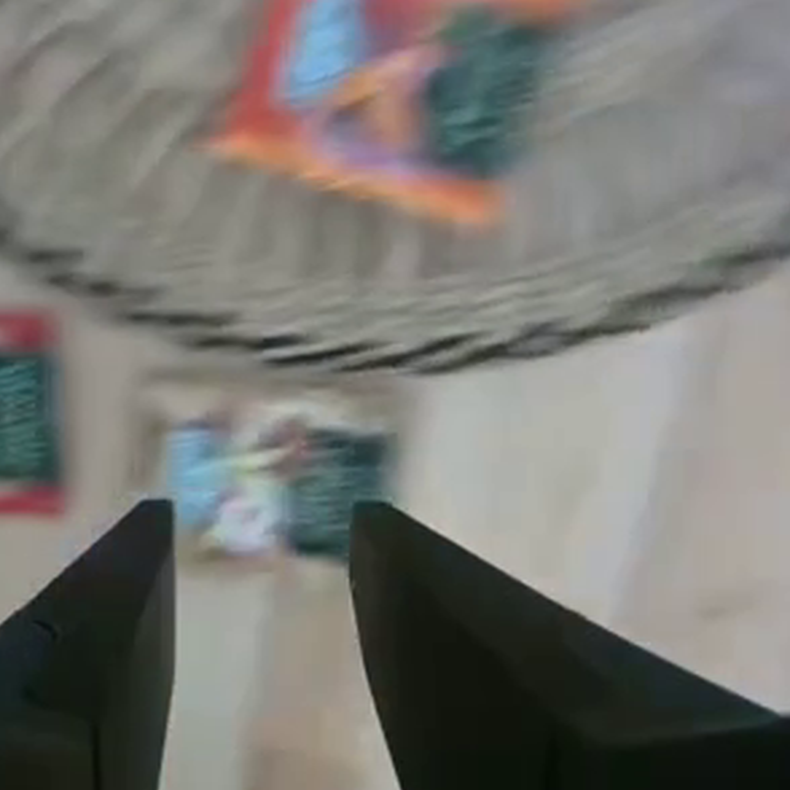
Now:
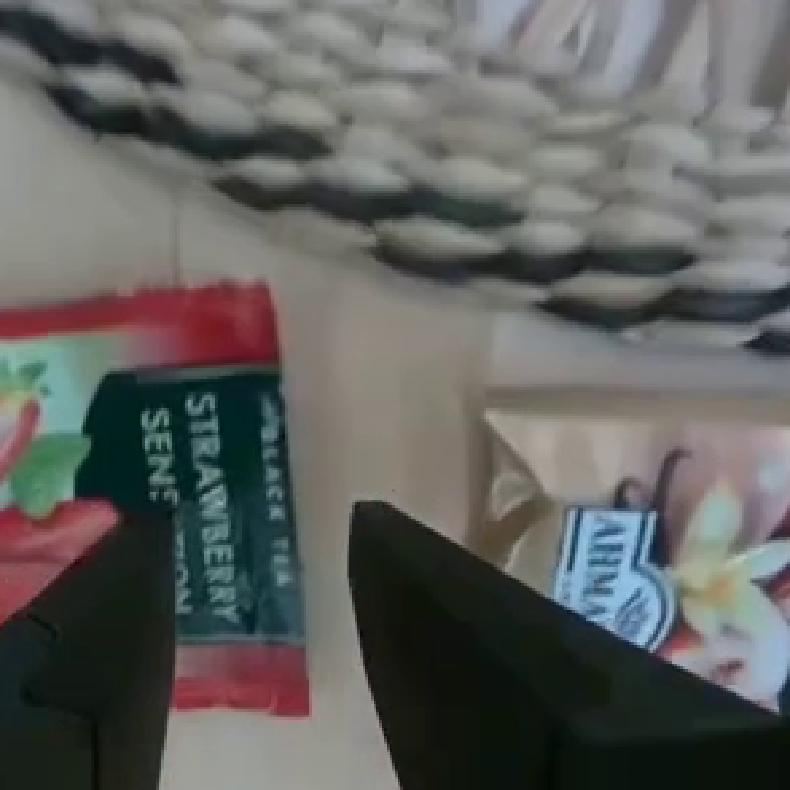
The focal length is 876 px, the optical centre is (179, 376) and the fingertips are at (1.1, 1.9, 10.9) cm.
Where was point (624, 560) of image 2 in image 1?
[208, 453]
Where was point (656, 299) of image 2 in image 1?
[215, 338]
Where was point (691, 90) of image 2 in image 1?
[231, 251]
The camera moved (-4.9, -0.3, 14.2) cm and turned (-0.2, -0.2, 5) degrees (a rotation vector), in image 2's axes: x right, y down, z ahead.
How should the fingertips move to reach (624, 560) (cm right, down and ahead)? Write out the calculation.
In image 1: (208, 453)
Lens distortion: small
Corrected for the turn = (208, 453) rotated by (0.2, 0.2, -5) degrees = (218, 447)
Disparity in x = 218 - 624 = -406 px
Pixels from centre = 218 - 179 = 39 px
Depth = (focal length * move right - pixels from centre * move ahead) / disparity = (876 * (-4.9) - 39 * 14.2) / (-406) = (-4292.4 - 553.8) / (-406) = -4846.2 / (-406) = 11.9 cm
Right of the camera = (x - centre x) * depth / focal length = (624 - 179) * 11.9 / 876 = 6.0 cm
Down from the camera = (y - centre y) * depth / focal length = (560 - 376) * 11.9 / 876 = 2.5 cm
Offset = (right, down, depth) - fingertips = (6.0, 2.5, 11.9) - (1.1, 1.9, 10.9) = (4.9, 0.6, 1.0) cm
Between the fingers? no
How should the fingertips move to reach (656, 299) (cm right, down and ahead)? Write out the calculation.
In image 1: (215, 338)
Lens distortion: small
Corrected for the turn = (215, 338) rotated by (0.2, 0.2, -5) degrees = (214, 332)
Disparity in x = 214 - 656 = -442 px
Pixels from centre = 214 - 179 = 35 px
Depth = (focal length * move right - pixels from centre * move ahead) / disparity = (876 * (-4.9) - 35 * 14.2) / (-442) = (-4292.4 - 497) / (-442) = -4789.4 / (-442) = 10.8 cm
Right of the camera = (x - centre x) * depth / focal length = (656 - 179) * 10.8 / 876 = 5.9 cm
Down from the camera = (y - centre y) * depth / focal length = (299 - 376) * 10.8 / 876 = -0.9 cm
Offset = (right, down, depth) - fingertips = (5.9, -0.9, 10.8) - (1.1, 1.9, 10.9) = (4.8, -2.8, -0.1) cm
Between the fingers? no
